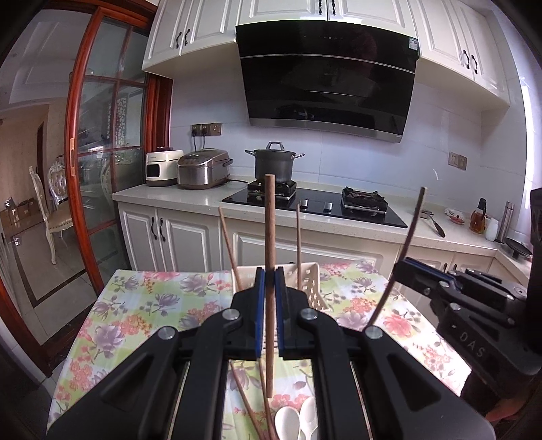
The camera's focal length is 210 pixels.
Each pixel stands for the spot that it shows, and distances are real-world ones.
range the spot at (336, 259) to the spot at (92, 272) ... 1.453 metres
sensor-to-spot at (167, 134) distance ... 1.409 metres
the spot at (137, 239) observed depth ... 1.078 metres
